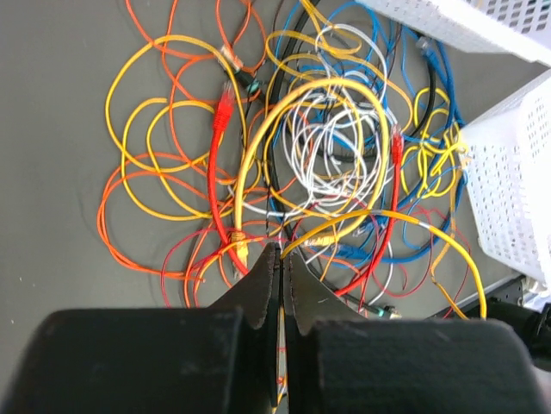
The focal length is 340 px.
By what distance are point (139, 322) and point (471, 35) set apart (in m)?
0.418

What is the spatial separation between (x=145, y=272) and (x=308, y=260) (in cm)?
15.1

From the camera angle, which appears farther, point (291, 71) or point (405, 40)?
point (405, 40)

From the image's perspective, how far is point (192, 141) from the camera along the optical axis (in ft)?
0.908

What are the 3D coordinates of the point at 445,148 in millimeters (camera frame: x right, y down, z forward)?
(212, -75, 429)

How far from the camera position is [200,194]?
282 millimetres

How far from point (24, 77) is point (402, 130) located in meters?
0.350

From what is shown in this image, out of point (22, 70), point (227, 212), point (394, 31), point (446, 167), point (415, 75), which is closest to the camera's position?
point (22, 70)

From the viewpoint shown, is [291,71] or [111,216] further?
[291,71]

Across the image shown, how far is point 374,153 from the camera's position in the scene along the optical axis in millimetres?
371

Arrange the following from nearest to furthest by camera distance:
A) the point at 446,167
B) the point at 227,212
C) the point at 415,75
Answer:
the point at 227,212, the point at 415,75, the point at 446,167

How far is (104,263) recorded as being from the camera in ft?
0.819

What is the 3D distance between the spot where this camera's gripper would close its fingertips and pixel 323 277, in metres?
0.212

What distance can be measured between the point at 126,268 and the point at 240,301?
206mm

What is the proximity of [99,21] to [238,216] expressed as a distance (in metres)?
0.177

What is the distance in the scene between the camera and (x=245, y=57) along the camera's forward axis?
0.295 meters

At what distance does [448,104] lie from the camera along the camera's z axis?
1.430 feet

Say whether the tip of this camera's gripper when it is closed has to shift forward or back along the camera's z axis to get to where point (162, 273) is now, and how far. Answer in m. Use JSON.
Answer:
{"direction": "forward", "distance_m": 0.120}

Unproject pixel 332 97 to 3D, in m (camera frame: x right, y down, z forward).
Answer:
(0.051, -0.105, 0.322)

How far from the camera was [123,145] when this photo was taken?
0.249m

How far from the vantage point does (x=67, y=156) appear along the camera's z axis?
0.766 ft

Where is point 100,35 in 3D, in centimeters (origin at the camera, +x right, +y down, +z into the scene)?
(-12.9, -12.3, 23.9)

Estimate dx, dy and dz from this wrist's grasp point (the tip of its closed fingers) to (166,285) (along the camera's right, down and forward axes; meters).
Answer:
(-0.093, 0.045, 0.124)

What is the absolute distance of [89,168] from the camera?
24.1cm

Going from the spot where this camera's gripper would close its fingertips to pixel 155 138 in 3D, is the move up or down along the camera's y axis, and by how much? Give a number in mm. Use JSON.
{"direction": "up", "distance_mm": 73}

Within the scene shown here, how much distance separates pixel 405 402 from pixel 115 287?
0.877 feet

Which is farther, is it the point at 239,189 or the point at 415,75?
the point at 415,75
